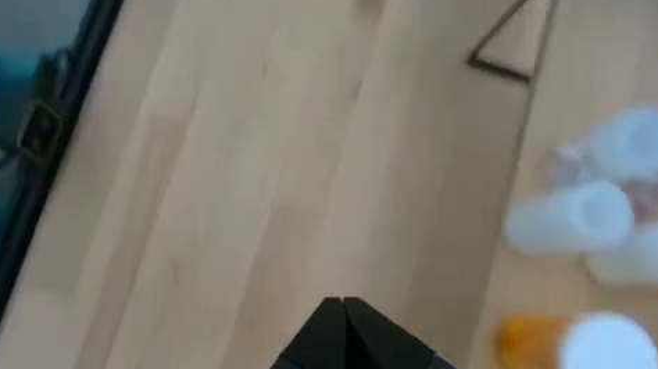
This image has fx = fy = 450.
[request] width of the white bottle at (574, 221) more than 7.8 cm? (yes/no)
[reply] No.
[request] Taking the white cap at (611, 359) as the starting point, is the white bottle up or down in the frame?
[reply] Up.
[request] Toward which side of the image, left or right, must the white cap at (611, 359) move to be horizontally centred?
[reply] Left.
